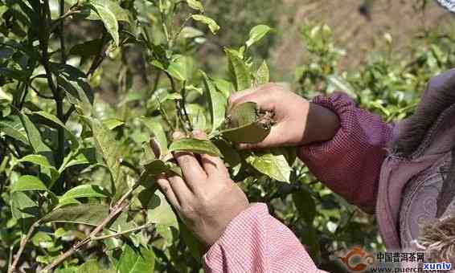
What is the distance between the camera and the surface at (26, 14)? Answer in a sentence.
The camera sees the surface at (26, 14) at a depth of 4.7 ft.
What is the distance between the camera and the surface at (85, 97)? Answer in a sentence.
The camera sees the surface at (85, 97) at a depth of 4.9 ft.
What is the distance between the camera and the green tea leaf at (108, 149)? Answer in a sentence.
The camera sees the green tea leaf at (108, 149) at a depth of 4.6 ft.
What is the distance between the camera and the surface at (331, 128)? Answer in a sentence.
The camera sees the surface at (331, 128) at a depth of 5.4 ft.
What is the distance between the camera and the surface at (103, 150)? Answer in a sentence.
The camera sees the surface at (103, 150) at a depth of 4.5 ft.
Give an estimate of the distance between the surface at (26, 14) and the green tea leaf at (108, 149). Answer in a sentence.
Measured in 3D, the distance from the surface at (26, 14) to the green tea leaf at (108, 149) is 0.7 ft.
